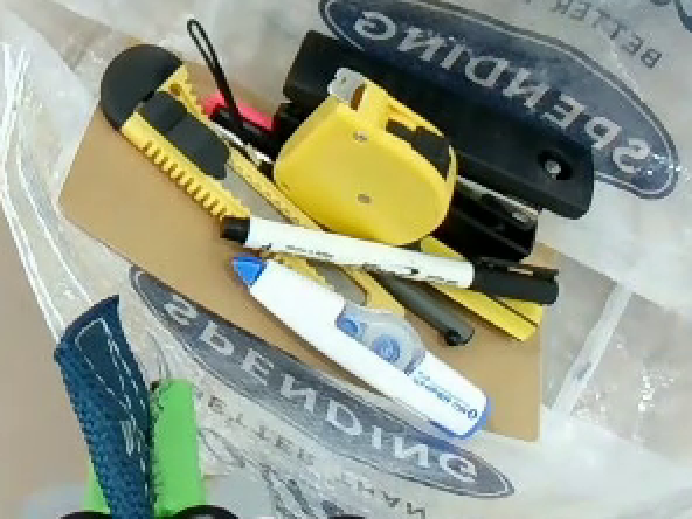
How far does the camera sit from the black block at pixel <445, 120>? Around 223 millimeters
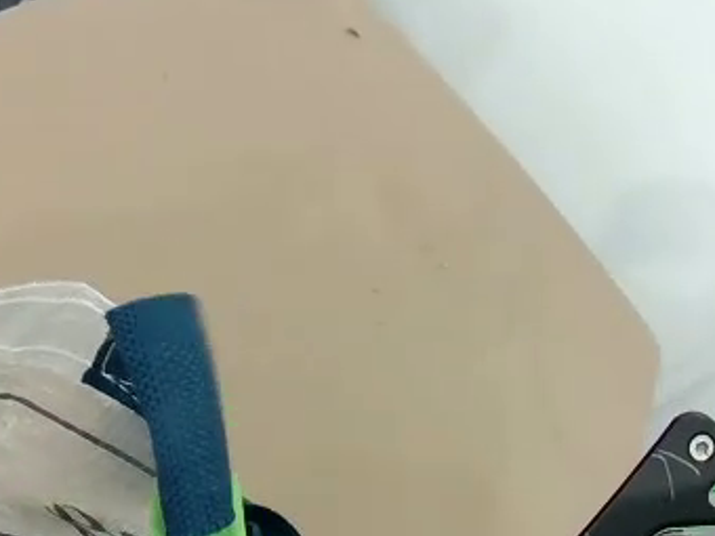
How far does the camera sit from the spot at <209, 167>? Around 491 millimeters
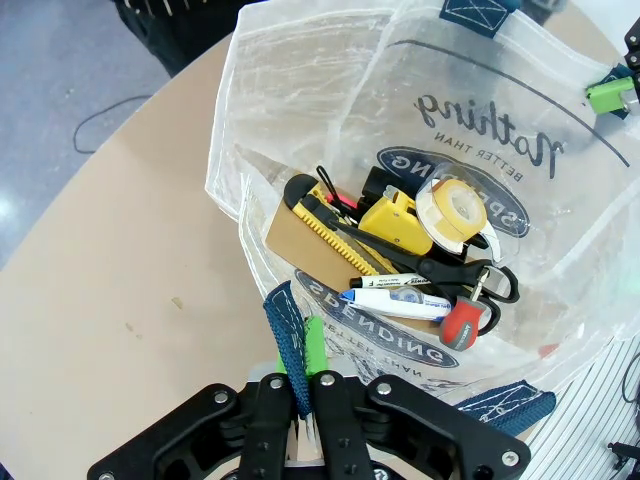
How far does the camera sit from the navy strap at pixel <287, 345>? Around 122 millimeters
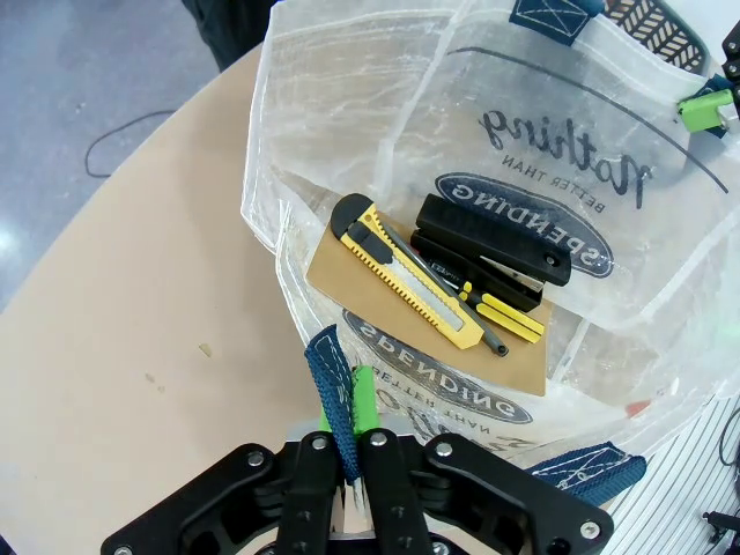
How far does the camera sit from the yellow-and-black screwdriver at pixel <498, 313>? Around 234 millimeters
